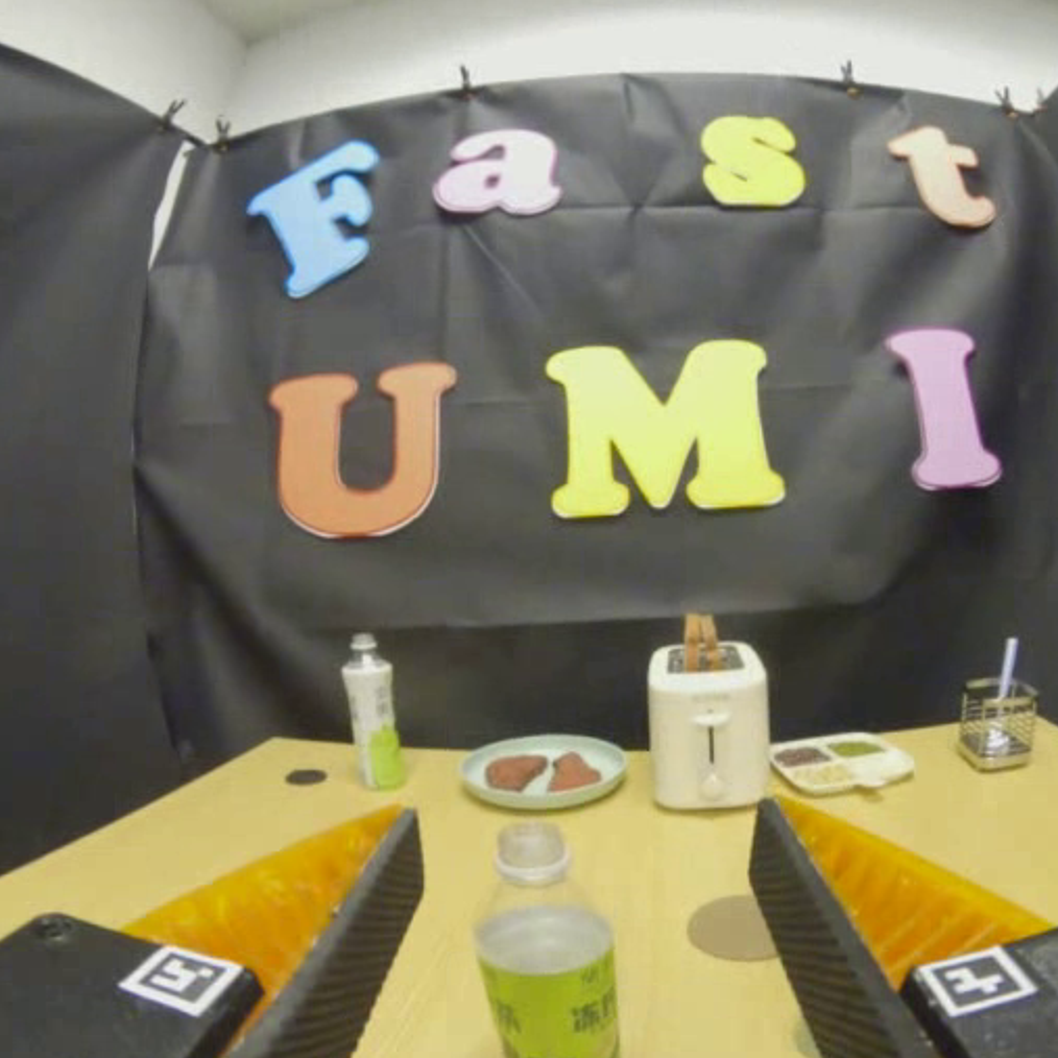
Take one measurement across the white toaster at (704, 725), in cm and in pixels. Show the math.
Real span ≈ 12.0 cm
Opposite edges: (651, 728), (767, 723)
Span in pixels = sqrt((767 - 651)^2 + (728 - 723)^2) = 116 px
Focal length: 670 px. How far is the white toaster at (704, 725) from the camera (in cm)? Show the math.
Depth = focal length * real span / span in pixels = 670 * 12.0 / 116 = 69.3 cm
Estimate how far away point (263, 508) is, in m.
0.99
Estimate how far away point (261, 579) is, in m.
0.96
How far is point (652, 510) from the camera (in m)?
0.98
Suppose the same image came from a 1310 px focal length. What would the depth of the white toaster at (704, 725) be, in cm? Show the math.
Depth = focal length * real span / span in pixels = 1310 * 12.0 / 116 = 135.5 cm
